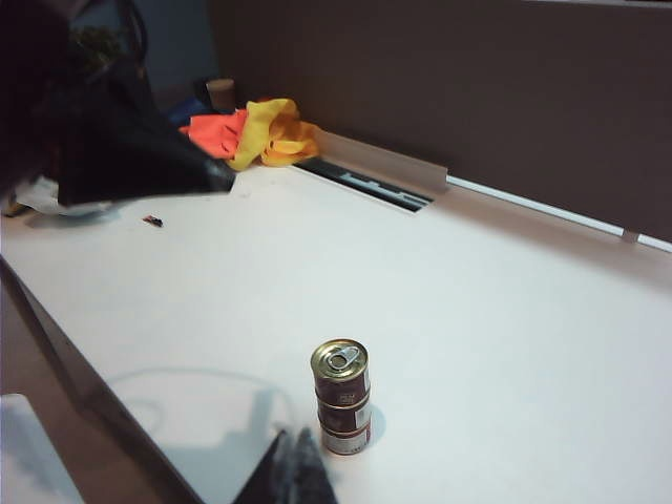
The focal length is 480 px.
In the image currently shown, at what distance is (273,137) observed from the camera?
3.636ft

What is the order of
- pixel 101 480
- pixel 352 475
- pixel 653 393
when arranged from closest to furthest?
pixel 352 475 < pixel 653 393 < pixel 101 480

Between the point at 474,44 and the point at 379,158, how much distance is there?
301 millimetres

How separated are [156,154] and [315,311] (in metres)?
0.440

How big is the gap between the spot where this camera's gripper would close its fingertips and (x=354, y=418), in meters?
0.377

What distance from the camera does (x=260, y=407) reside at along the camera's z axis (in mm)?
534

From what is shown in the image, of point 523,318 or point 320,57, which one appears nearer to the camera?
point 523,318

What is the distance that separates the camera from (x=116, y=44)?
41.19 inches

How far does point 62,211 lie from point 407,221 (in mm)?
622

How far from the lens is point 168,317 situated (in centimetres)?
66.9

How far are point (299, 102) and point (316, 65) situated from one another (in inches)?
4.51

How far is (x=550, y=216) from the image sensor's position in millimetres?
840

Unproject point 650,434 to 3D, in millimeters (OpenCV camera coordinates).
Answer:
(311, 185, 482)

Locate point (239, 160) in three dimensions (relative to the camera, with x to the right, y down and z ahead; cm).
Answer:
(-22.4, -19.8, 104.9)

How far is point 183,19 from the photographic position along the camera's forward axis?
2.540 metres

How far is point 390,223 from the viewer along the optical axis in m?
0.852

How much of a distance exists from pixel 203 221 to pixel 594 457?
711 mm

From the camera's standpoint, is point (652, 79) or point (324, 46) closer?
point (652, 79)

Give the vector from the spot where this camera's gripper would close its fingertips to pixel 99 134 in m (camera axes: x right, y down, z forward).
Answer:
(-0.111, -0.094, 0.142)

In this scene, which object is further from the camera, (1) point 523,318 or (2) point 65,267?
(2) point 65,267

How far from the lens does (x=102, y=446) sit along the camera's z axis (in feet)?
4.173

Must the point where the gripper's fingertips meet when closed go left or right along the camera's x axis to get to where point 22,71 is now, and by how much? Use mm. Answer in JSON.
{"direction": "left", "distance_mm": 140}

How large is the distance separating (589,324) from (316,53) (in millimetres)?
751

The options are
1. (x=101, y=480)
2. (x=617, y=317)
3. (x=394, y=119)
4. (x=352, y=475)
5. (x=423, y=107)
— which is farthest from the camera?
(x=101, y=480)

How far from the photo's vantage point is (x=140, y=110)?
26.2cm

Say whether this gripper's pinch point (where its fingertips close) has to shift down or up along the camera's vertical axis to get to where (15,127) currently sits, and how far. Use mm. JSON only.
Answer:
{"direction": "up", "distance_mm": 92}

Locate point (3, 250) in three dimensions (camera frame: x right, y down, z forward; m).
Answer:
(-0.596, 0.000, 0.843)
